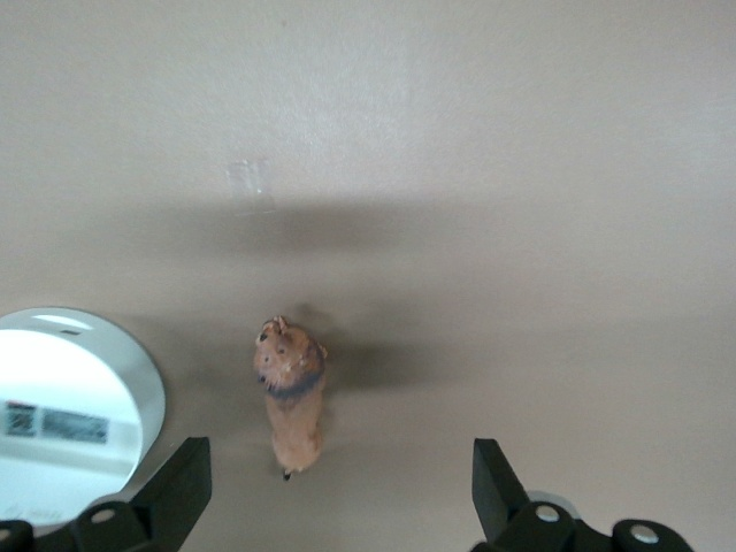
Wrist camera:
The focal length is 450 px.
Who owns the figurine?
Can't tell from the photo.
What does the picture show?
A small orange-brown animal figurine lies on a plain pale surface near a round white object with a label, with two black gripper fingers at the bottom edge.
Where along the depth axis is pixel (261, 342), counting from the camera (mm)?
207 mm
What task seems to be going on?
The gripper seems to be getting ready to pick up a small figurine.
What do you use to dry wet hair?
A towel or hair dryer.
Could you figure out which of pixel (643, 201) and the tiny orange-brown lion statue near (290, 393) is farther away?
Pixel (643, 201)
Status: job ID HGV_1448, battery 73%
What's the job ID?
HGV_1448
